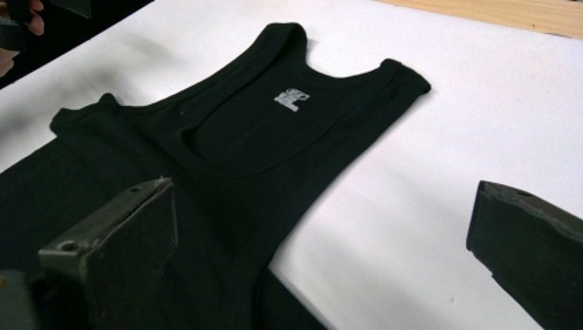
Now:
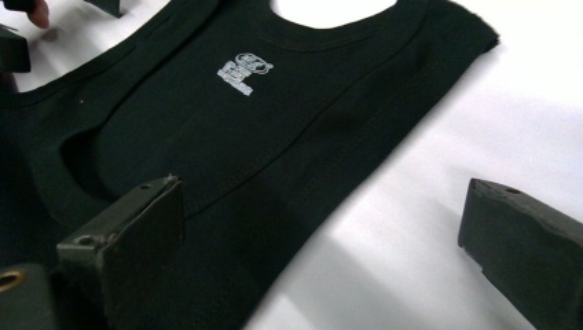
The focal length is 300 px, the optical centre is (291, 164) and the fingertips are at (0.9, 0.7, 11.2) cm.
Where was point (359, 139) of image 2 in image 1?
[360, 132]
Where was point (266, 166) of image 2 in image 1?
[310, 146]
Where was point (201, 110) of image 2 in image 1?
[266, 119]
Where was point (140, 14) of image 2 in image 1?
[214, 63]
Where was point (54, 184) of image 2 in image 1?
[177, 155]
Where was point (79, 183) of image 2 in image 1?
[196, 154]
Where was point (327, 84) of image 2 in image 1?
[342, 106]
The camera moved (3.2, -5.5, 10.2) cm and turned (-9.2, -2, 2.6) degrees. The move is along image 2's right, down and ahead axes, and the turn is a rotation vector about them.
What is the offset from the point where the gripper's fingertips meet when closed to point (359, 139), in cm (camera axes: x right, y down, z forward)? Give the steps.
In image 1: (360, 132)
Lens distortion: small
Corrected for the turn = (360, 132) rotated by (9.2, 2, -2.6) degrees = (371, 78)
Shift in y = 78 - 139 = -61 px
Pixels from centre = 78 - 164 = -86 px
Depth = (focal length * move down - pixels from centre * move ahead) / shift = (300 * (-5.5) - (-86) * 10.2) / (-61) = (-1650 - (-877.2)) / (-61) = -772.8 / (-61) = 12.7 cm
Right of the camera = (x - centre x) * depth / focal length = (359 - 291) * 12.7 / 300 = 2.9 cm
Down from the camera = (y - centre y) * depth / focal length = (139 - 164) * 12.7 / 300 = -1.1 cm
From the fingertips = (right, down, depth) - fingertips = (2.9, -1.1, 12.7) - (0.9, 0.7, 11.2) = (2.0, -1.8, 1.5) cm
Is that point where the fingertips would close? no
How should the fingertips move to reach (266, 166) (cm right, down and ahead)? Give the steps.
In image 1: (310, 146)
Lens distortion: small
Corrected for the turn = (310, 146) rotated by (9.2, 2, -2.6) degrees = (319, 96)
Shift in y = 96 - 166 = -70 px
Pixels from centre = 96 - 164 = -68 px
Depth = (focal length * move down - pixels from centre * move ahead) / shift = (300 * (-5.5) - (-68) * 10.2) / (-70) = (-1650 - (-693.6)) / (-70) = -956.4 / (-70) = 13.7 cm
Right of the camera = (x - centre x) * depth / focal length = (266 - 291) * 13.7 / 300 = -1.1 cm
Down from the camera = (y - centre y) * depth / focal length = (166 - 164) * 13.7 / 300 = 0.1 cm
From the fingertips = (right, down, depth) - fingertips = (-1.1, 0.1, 13.7) - (0.9, 0.7, 11.2) = (-2.0, -0.6, 2.5) cm
Is that point where the fingertips would close? no
